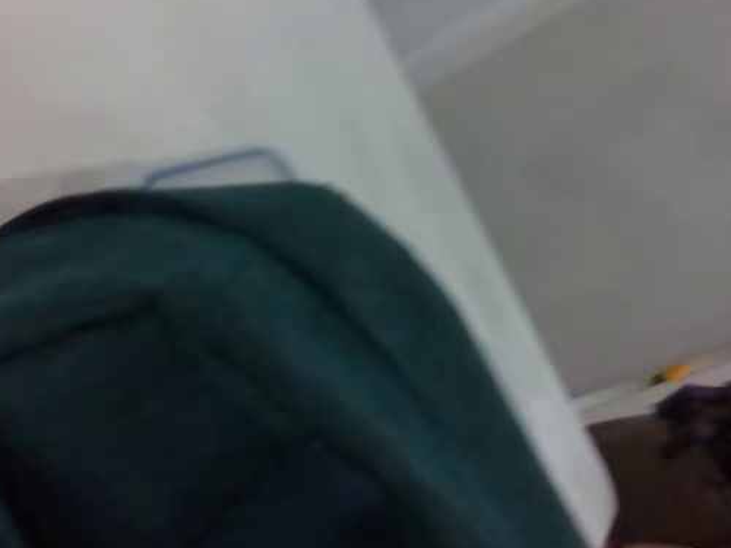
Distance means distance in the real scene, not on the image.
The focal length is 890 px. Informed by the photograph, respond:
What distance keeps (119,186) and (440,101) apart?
130.2cm

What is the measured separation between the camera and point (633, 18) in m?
1.513

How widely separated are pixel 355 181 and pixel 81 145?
276 millimetres

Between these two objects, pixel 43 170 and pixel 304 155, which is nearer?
pixel 43 170

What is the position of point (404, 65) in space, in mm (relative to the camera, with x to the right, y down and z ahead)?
(61, -331, 1403)

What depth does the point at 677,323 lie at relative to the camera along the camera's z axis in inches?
65.41

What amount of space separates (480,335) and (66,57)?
16.55 inches

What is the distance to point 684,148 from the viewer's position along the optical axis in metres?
1.547

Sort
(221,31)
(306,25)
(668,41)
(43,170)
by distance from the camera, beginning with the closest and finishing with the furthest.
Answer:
(43,170) → (221,31) → (306,25) → (668,41)

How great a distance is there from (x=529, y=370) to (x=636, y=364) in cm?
98.2

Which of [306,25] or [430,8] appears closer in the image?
[306,25]

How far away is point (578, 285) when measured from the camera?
66.83 inches

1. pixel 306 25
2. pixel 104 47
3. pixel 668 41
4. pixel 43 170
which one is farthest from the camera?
pixel 668 41

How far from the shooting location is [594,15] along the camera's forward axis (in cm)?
153.2

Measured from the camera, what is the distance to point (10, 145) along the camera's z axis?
0.373m

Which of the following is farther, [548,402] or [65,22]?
[548,402]

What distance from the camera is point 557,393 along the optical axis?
0.841 metres

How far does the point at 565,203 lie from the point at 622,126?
0.561ft

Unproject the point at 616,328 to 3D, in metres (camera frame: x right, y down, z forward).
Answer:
(0.469, 0.101, 1.702)

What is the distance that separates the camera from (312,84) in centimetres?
66.4

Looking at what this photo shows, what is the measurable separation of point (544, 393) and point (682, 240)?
90.3 centimetres

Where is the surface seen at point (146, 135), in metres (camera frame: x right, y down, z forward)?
(-0.114, -0.072, 0.459)

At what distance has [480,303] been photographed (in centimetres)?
77.0
